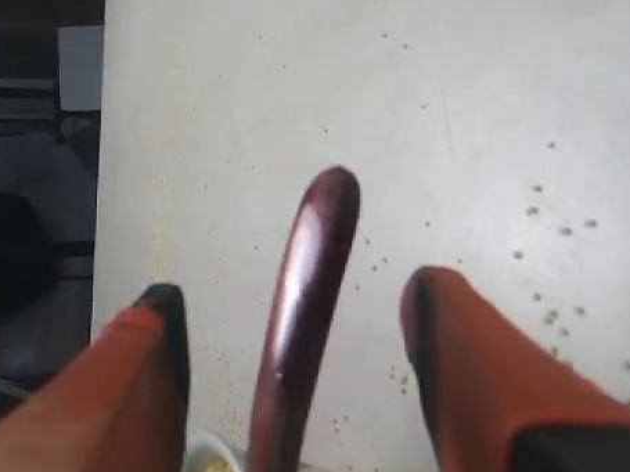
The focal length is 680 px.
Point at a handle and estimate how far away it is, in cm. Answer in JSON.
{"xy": [316, 229], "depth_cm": 11.6}
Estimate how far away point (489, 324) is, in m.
0.10
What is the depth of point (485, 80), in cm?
17.0
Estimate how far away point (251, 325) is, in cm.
32.5
